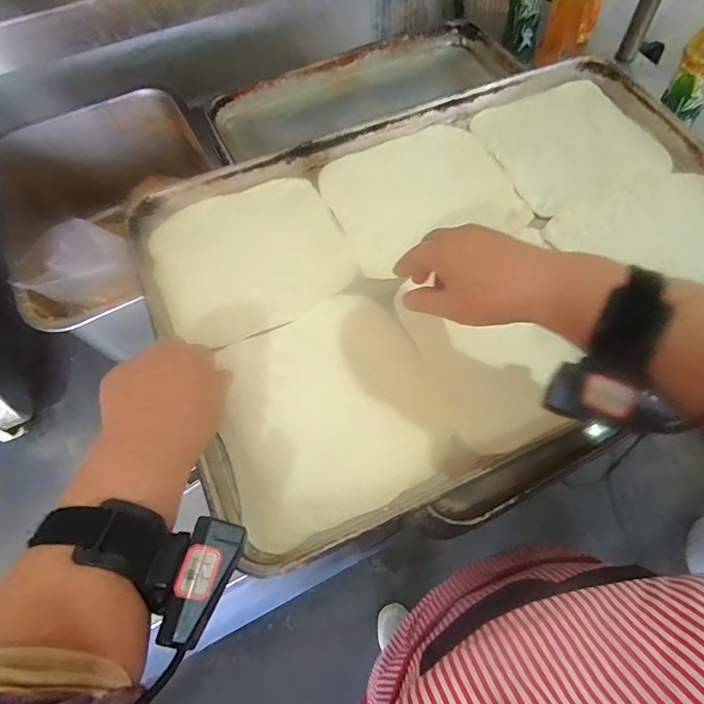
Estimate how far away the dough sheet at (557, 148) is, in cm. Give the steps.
Endpoints: (469, 123), (671, 170)
Actual span ≈ 24.3 cm
Span in pixels = sqrt((671 - 469)^2 + (170 - 123)^2) = 207 px
Focal length ≈ 450 px
Depth = focal length * actual span / span in pixels = 450 * 24.3 / 207 = 52.8 cm
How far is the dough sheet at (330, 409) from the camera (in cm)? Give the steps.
Endpoints: (229, 461), (425, 371)
Actual span ≈ 18.7 cm
Span in pixels = sqrt((425 - 229)^2 + (461 - 371)^2) = 216 px
Depth = focal length * actual span / span in pixels = 450 * 18.7 / 216 = 39.0 cm
